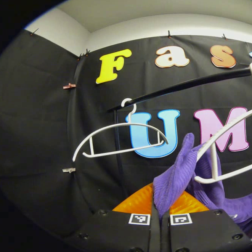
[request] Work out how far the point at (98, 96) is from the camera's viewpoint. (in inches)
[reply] 34.5 in.
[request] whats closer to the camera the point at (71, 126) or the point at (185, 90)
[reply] The point at (185, 90) is closer.
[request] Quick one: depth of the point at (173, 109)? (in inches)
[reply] 26.3 in or so.
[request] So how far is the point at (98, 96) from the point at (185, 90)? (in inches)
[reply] Somewhere around 24.0 in.
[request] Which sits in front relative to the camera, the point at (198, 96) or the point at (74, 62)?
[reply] Closer: the point at (198, 96)
